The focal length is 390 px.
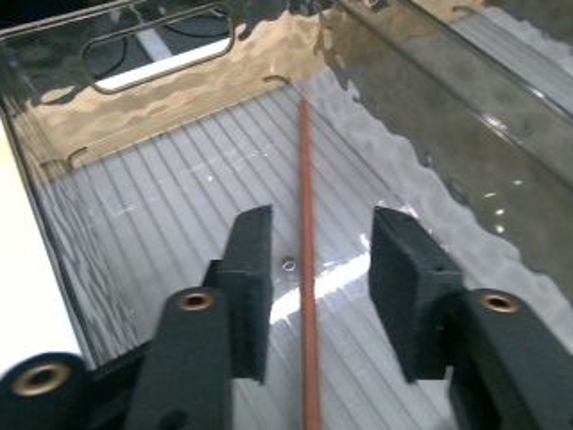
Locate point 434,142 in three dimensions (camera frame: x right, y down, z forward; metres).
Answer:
(0.066, -0.033, 0.174)

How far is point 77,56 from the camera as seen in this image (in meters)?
0.191

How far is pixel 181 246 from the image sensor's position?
195 mm

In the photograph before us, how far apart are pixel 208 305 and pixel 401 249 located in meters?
0.042

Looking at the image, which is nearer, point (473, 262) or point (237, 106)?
point (473, 262)

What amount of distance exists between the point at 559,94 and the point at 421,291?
0.888 ft

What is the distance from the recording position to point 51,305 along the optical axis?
184mm

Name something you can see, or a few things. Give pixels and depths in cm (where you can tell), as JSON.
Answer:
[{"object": "glossy smoked-plastic bin", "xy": [43, 153]}, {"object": "smooth reddish-brown wooden chopstick", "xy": [305, 180], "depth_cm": 21.6}]

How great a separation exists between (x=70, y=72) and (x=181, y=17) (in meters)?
0.063

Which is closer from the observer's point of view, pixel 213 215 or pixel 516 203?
pixel 516 203

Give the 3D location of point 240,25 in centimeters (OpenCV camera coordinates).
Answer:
(-2.7, -11.0, 22.5)

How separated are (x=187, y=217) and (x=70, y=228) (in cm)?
6.0

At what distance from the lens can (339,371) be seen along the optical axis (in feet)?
0.542

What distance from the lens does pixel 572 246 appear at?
0.138 m

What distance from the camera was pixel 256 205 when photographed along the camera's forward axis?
0.686ft

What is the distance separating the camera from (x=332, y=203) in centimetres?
21.1

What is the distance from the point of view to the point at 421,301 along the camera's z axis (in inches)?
2.97

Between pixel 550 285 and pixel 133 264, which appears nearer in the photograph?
pixel 550 285
